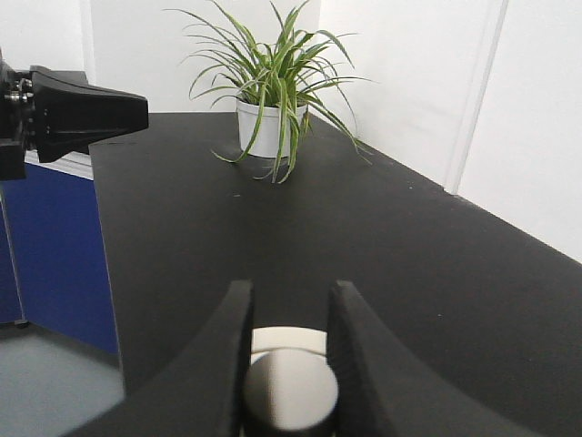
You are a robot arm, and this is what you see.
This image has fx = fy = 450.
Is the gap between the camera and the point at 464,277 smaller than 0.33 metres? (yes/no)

no

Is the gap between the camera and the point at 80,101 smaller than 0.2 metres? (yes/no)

no

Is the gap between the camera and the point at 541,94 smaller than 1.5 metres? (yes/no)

yes

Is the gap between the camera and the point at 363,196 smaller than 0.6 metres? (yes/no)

no

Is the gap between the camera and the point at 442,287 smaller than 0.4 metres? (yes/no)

no

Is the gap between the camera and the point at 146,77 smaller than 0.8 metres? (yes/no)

no

